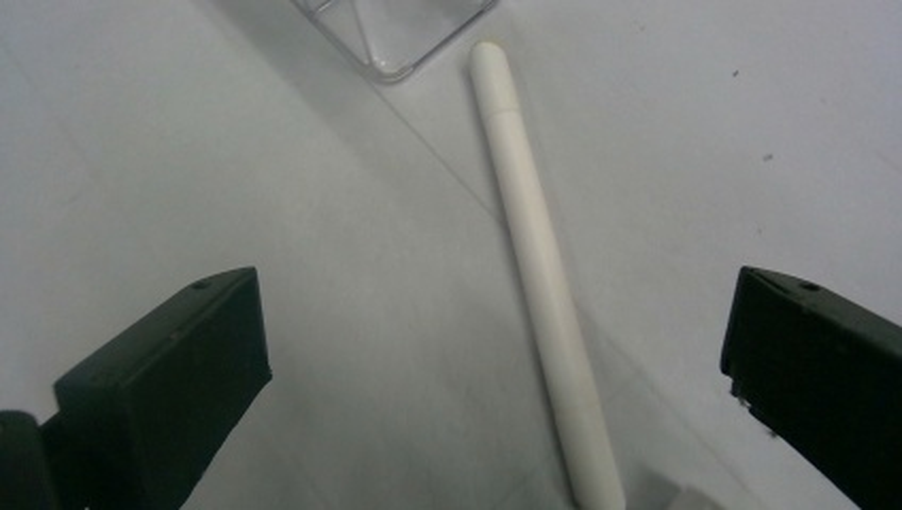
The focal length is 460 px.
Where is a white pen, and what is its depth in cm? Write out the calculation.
Pixel: (539, 256)
Edges: (521, 284), (564, 273)
Size in the image = √((564 − 521)² + (284 − 273)²) = 44 px
True size ≈ 1.3 cm
Depth = focal length × true size ÷ size in the image = 460 × 1.3 ÷ 44 = 13.6 cm
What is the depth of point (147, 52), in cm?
16.7
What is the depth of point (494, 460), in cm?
13.1
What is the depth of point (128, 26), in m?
0.170
